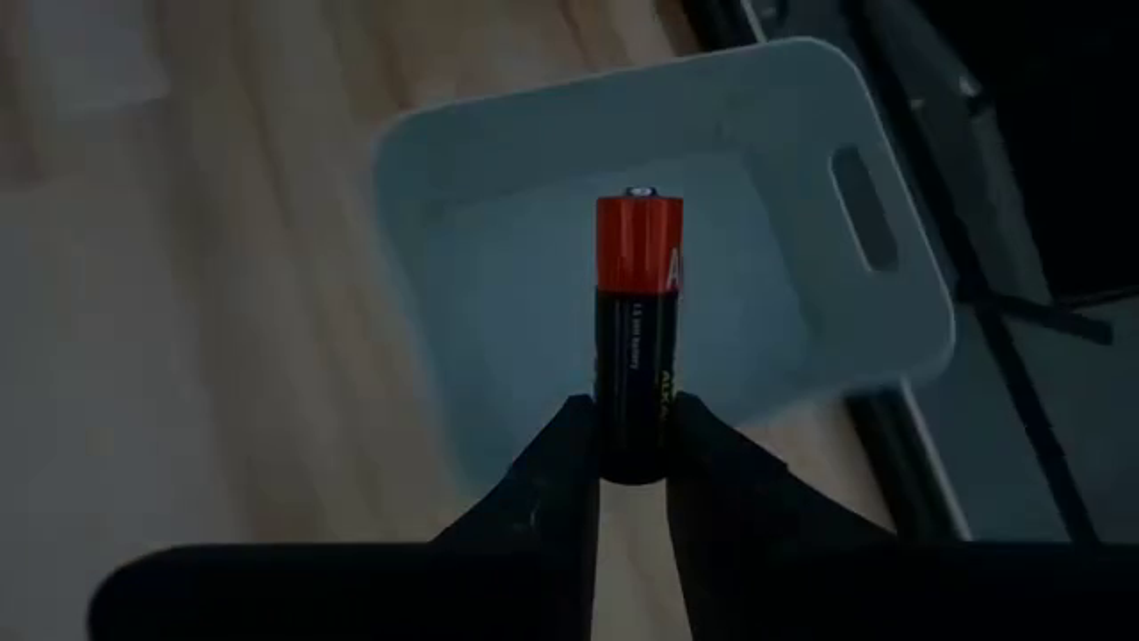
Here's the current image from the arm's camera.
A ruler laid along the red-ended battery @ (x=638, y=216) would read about 4.8 centimetres.
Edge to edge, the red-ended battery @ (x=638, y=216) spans 1.3 centimetres.
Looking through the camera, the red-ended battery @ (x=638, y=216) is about 8.7 centimetres away.
